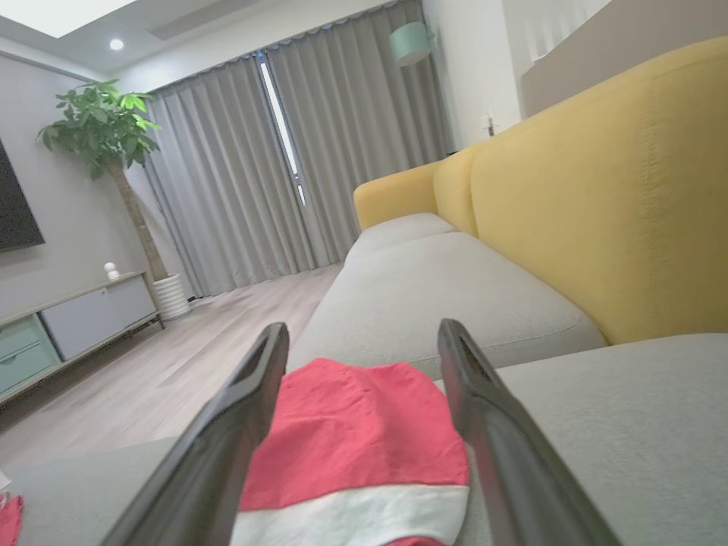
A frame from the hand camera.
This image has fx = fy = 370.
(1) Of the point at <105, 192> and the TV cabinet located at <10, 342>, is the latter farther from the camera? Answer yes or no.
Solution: No
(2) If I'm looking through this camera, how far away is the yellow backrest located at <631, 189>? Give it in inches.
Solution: About 20.0 in
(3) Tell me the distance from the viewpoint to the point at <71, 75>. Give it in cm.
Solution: About 313.7 cm
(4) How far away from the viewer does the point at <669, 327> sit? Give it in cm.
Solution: About 51.4 cm
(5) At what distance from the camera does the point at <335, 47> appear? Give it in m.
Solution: About 3.439 m
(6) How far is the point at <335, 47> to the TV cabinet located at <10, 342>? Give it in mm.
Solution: About 3250 mm
